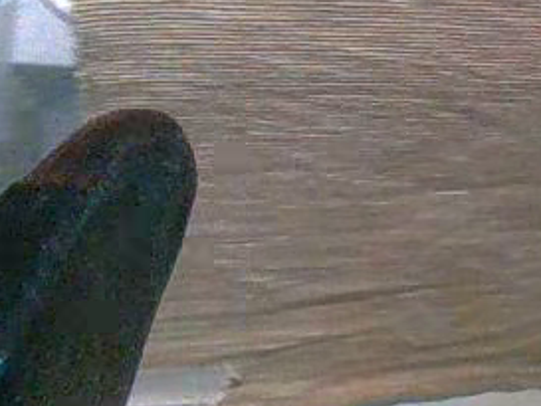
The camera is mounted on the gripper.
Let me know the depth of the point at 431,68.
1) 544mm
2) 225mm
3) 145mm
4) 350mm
2)
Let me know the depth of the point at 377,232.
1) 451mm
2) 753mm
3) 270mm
3)
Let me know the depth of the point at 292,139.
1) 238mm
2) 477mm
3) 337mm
1)
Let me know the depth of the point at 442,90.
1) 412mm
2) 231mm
2)
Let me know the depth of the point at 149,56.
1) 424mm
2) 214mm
2)
